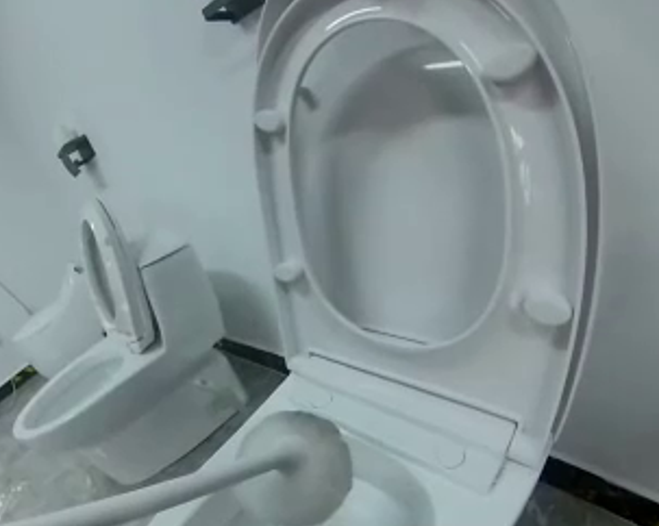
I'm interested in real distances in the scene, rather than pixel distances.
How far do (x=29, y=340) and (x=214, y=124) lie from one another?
1.495 m

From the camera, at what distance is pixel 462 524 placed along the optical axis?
0.280 metres

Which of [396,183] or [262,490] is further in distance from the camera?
[396,183]

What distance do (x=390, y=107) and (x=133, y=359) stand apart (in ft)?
2.737

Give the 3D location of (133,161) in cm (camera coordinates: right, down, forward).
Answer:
(-67.9, -41.7, 110.2)

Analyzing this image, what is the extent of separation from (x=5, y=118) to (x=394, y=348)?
287.8cm

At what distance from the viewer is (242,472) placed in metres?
0.201

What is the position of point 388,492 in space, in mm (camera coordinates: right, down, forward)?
(109, 322, 424)

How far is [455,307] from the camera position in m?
0.409

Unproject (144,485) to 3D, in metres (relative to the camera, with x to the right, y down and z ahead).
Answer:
(-0.564, 0.708, 0.773)

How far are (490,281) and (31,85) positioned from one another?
80.82 inches

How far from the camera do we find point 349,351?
1.531ft

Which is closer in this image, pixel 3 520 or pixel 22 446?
pixel 3 520

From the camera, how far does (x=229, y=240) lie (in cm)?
101.6

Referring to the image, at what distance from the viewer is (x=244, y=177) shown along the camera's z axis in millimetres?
857

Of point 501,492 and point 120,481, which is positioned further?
point 120,481

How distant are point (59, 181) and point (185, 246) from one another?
151.4 cm

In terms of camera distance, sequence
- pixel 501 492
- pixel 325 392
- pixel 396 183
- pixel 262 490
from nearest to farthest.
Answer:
1. pixel 262 490
2. pixel 501 492
3. pixel 396 183
4. pixel 325 392

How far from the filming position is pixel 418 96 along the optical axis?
37.0 centimetres

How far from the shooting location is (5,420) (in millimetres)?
1216

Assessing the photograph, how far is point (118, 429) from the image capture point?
726 millimetres

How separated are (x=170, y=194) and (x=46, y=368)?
125.7 centimetres

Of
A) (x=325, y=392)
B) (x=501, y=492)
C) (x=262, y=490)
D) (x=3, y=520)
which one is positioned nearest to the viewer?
(x=262, y=490)
